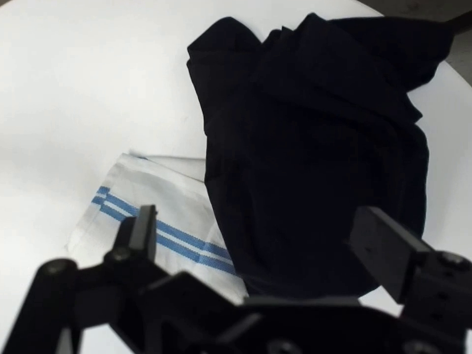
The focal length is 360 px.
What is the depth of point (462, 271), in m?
0.112
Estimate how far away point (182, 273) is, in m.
0.099
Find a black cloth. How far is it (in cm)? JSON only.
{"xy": [316, 144], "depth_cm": 31.1}
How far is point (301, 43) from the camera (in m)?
0.296
